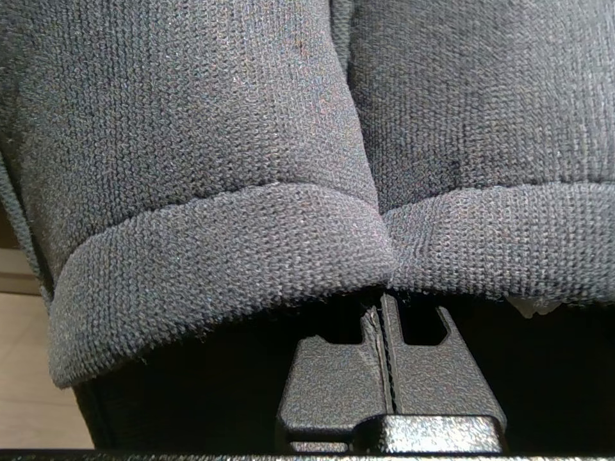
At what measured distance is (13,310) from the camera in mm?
978

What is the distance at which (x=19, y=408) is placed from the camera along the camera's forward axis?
0.805 m

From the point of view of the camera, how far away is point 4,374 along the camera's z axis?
856mm

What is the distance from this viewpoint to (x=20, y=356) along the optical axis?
888 mm

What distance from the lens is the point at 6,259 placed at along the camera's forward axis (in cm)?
99.4
